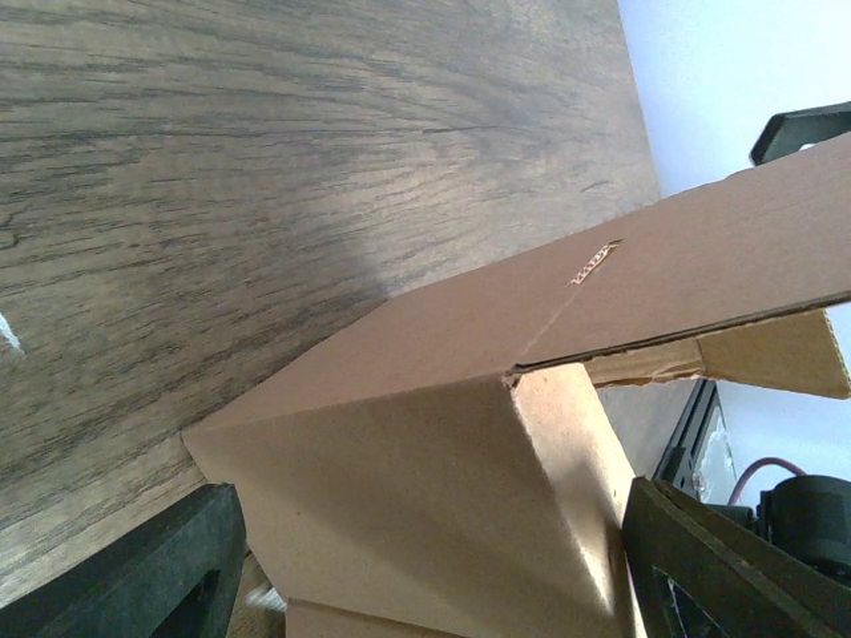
<question>Taking the gripper as zero, is the white fleck located at (x=7, y=332)'s sideways error toward the camera's left or right?
(A) left (B) right</question>
<answer>(A)</answer>
<question>If the gripper slid straight sideways into the white fleck located at (x=7, y=332), which side of the white fleck located at (x=7, y=332), as the camera sees it, would take the hit, right or left?
(A) left (B) right</question>
<answer>(B)</answer>
